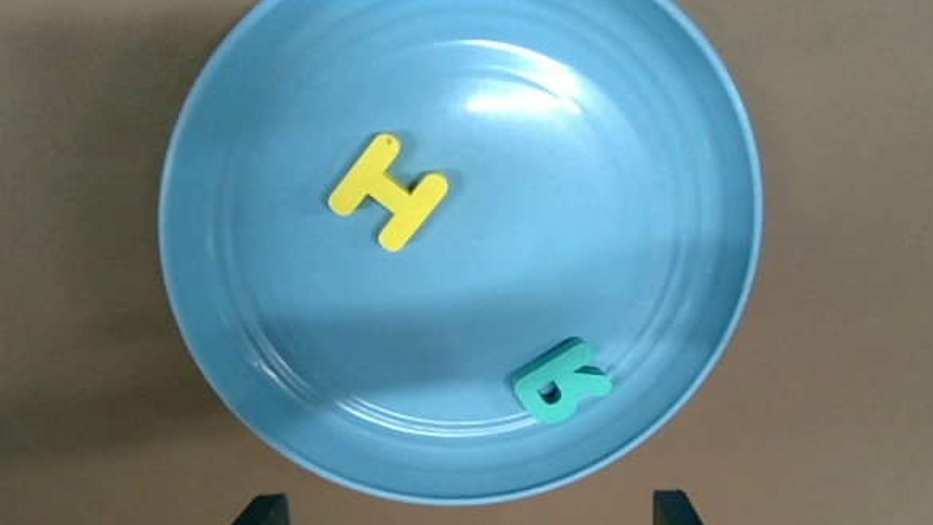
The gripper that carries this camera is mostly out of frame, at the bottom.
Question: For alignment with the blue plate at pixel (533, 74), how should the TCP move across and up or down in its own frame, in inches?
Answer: right by 0.7 inches, up by 4.8 inches

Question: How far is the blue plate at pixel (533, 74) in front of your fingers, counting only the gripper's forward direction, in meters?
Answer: 0.055 meters

